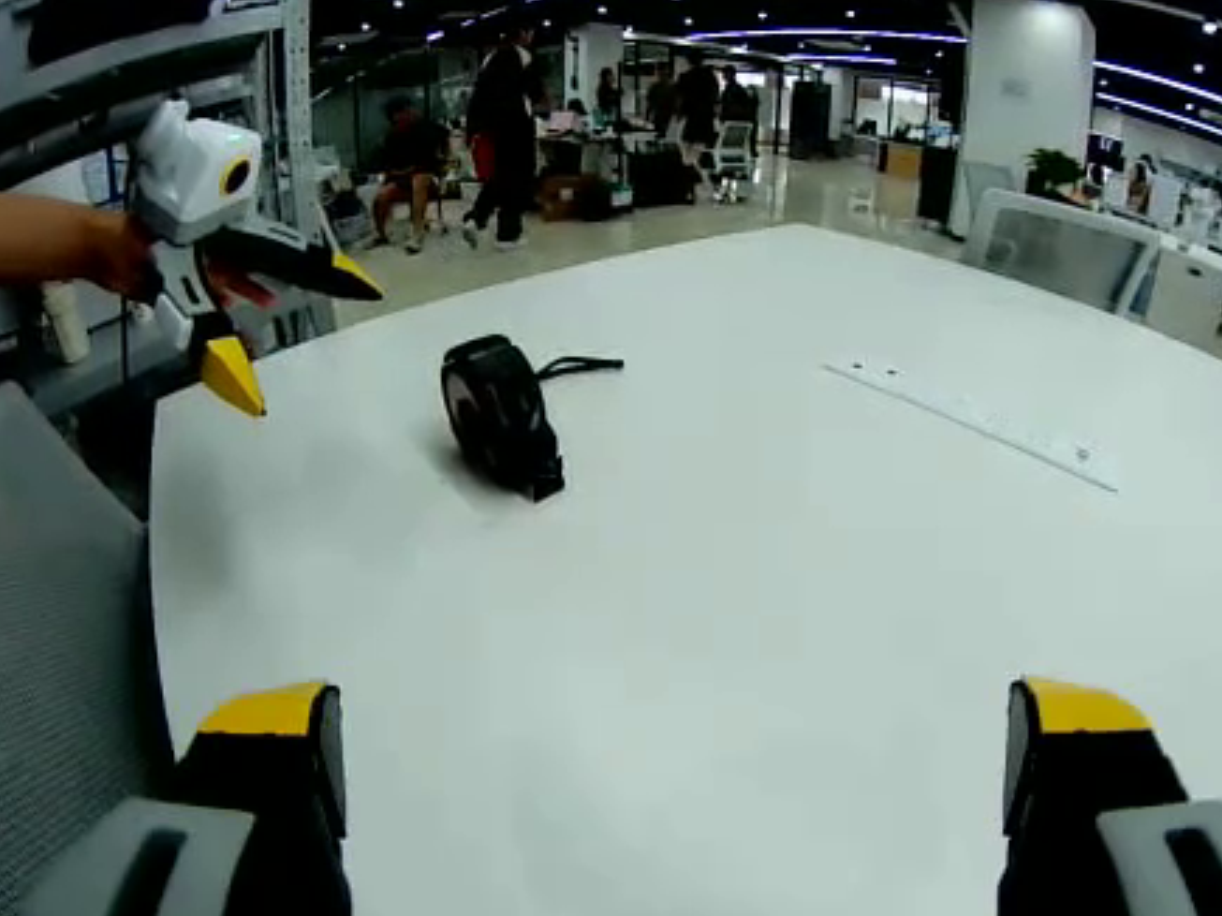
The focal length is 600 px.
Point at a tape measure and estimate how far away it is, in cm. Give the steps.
Location: (504, 411)
Opposite edges: (505, 487), (531, 367)
Size in pixels = sqrt((531 - 505)**2 + (487 - 367)**2) = 123 px
True size ~ 8.0 cm
Depth = focal length * true size / size in pixels = 600 * 8.0 / 123 = 39.0 cm
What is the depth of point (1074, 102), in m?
3.795
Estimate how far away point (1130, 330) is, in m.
0.736
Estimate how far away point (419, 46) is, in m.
5.246
